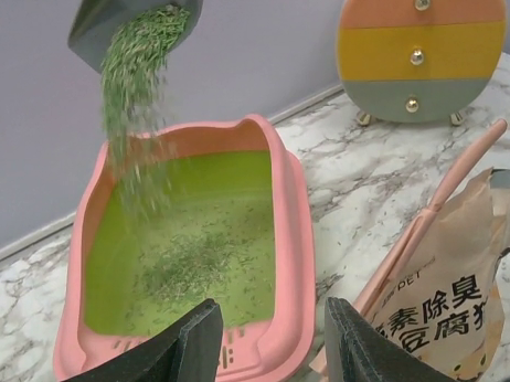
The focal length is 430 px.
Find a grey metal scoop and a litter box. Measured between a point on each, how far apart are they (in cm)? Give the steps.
Grey metal scoop: pixel (110, 3), depth: about 34.1 cm
Litter box: pixel (236, 189), depth: about 66.0 cm
Difference in the image plane: about 11.7 cm
Depth difference = 66.0 - 34.1 = 31.9 cm
Total distance = sqrt(difference in the image plane^2 + depth difference^2) = sqrt(11.7^2 + 31.9^2) = 34.0 cm
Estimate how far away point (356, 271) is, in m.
0.568
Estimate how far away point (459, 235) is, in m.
0.280
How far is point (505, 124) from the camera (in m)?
0.232
